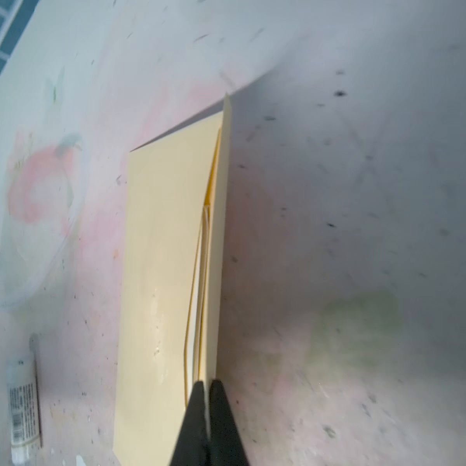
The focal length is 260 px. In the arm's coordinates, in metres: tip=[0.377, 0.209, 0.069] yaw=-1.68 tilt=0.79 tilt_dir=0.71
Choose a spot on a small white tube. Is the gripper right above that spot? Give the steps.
Small white tube: at (23, 407)
Going straight down, the gripper lands at: (264, 350)
Gap right in the image ≈ -0.261 m
Gap up in the image ≈ -0.099 m
Image right, in the arm's axes = (cos(yaw), sin(yaw)) = (cos(-1.68), sin(-1.68)) = (-0.109, -0.994)
Image up, in the arm's axes = (-sin(yaw), cos(yaw)) = (0.994, -0.109)
Move = gap right × image right + gap up × image up = -0.261 × (-0.109, -0.994) + (-0.099) × (0.994, -0.109) = (-0.070, 0.270) m
Goal = tip + move = (0.377, 0.209) + (-0.070, 0.270) = (0.307, 0.479) m
Length of the move = √((-0.070)² + 0.270²) = 0.279 m
Lined up (within 0.02 m)? 0.279 ≥ 0.02, so no
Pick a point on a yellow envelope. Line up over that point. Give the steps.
Yellow envelope: at (160, 261)
Going straight down, the gripper lands at: (264, 350)
Gap right in the image ≈ -0.068 m
Gap up in the image ≈ 0.043 m
Image right, in the arm's axes = (cos(yaw), sin(yaw)) = (cos(-1.68), sin(-1.68)) = (-0.109, -0.994)
Image up, in the arm's axes = (-sin(yaw), cos(yaw)) = (0.994, -0.109)
Move = gap right × image right + gap up × image up = -0.068 × (-0.109, -0.994) + 0.043 × (0.994, -0.109) = (0.050, 0.063) m
Goal = tip + move = (0.377, 0.209) + (0.050, 0.063) = (0.427, 0.272) m
Length of the move = √(0.050² + 0.063²) = 0.080 m
Lined up before the move (within 0.02 m)? 0.080 ≥ 0.02, so no
